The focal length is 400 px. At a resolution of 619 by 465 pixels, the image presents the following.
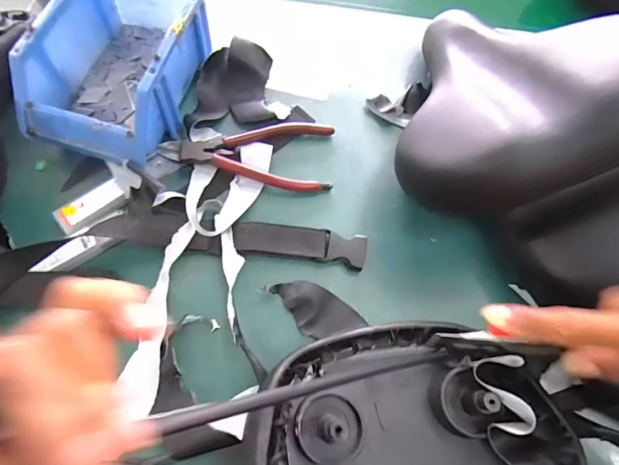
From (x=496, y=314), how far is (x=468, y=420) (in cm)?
6.6

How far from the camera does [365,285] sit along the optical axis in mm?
332

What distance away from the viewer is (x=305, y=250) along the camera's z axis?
13.05 inches

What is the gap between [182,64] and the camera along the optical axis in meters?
0.361

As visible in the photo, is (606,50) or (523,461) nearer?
(523,461)

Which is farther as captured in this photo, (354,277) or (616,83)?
(354,277)

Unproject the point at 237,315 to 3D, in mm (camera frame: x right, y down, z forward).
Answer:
(-56, 64, 302)

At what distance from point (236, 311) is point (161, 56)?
20.9 centimetres

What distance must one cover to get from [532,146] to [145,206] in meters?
0.277

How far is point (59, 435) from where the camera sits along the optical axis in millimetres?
106

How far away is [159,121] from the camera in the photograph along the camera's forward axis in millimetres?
347

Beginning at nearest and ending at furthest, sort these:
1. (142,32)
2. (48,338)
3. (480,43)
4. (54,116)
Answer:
(48,338) → (54,116) → (480,43) → (142,32)

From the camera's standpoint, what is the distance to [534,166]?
258 mm

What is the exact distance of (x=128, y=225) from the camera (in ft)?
0.999

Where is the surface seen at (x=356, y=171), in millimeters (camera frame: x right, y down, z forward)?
(42, -56, 375)

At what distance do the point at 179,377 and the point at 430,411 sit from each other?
0.561ft

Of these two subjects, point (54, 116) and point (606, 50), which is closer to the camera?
point (606, 50)

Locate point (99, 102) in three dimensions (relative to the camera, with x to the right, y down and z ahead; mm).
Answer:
(-204, -125, 369)

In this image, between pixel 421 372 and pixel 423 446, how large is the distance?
0.139 feet

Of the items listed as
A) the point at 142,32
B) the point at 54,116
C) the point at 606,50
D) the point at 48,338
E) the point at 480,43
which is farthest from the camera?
the point at 142,32

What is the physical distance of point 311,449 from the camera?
0.230 meters

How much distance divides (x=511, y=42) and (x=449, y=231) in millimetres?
160

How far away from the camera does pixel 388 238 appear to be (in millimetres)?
352
